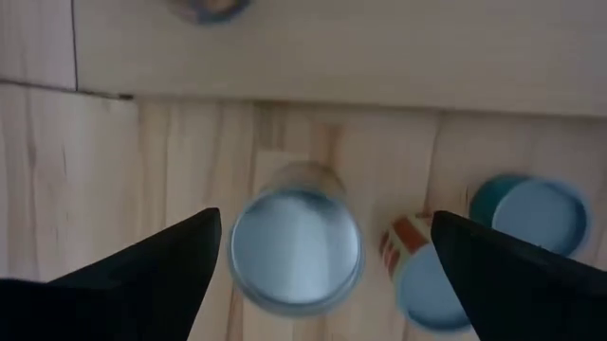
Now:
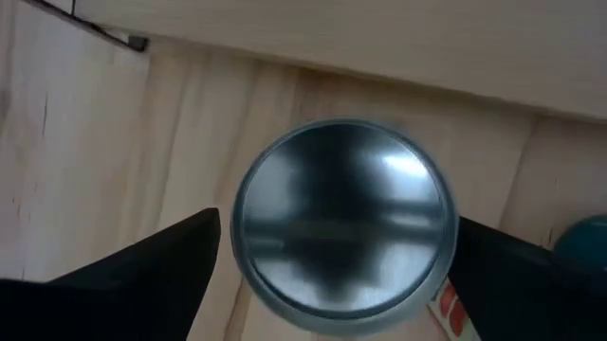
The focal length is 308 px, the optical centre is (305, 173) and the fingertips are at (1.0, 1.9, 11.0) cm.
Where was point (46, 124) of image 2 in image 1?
[67, 166]
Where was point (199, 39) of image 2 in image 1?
[173, 94]
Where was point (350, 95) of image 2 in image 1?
[296, 113]
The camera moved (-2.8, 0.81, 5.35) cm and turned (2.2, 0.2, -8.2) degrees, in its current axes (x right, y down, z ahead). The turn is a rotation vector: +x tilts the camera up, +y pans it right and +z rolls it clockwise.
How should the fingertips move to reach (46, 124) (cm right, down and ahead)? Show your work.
Same point in image 1: (67, 166)
Lens distortion: small
Without the rotation = (67, 166) rotated by (-2.2, -0.2, 8.2) degrees = (68, 144)
Disparity in x = 68 - 46 = 22 px
Pixels from centre = 68 - 305 = -237 px
Depth = (focal length * move right - pixels from centre * move ahead) / disparity = (308 * (-2.8) - (-237) * 5.35) / 22 = (-862.4 - (-1267.95)) / 22 = 405.55 / 22 = 18.4 cm
Right of the camera ~ -15.7 cm
Down from the camera ~ -3.0 cm
From the fingertips = (right, down, depth) - fingertips = (-15.7, -3.0, 18.4) - (1.0, 1.9, 11.0) = (-16.7, -4.9, 7.4) cm
Would closing now pinch that exact spot? no
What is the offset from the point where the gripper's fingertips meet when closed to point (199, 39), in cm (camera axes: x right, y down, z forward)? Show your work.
Same point in image 1: (173, 94)
Lens distortion: small
Without the rotation = (173, 94) rotated by (-2.2, -0.2, 8.2) degrees = (185, 88)
Disparity in y = 88 - 39 = 49 px
Pixels from centre = 88 - 173 = -85 px
Depth = (focal length * move down - pixels from centre * move ahead) / disparity = (308 * 0.81 - (-85) * 5.35) / 49 = (249.48 - (-454.75)) / 49 = 704.23 / 49 = 14.4 cm
Right of the camera = (x - centre x) * depth / focal length = (199 - 305) * 14.4 / 308 = -5.0 cm
Down from the camera = (y - centre y) * depth / focal length = (39 - 173) * 14.4 / 308 = -6.3 cm
From the fingertips = (right, down, depth) - fingertips = (-5.0, -6.3, 14.4) - (1.0, 1.9, 11.0) = (-6.0, -8.2, 3.4) cm
Would closing now pinch that exact spot? no
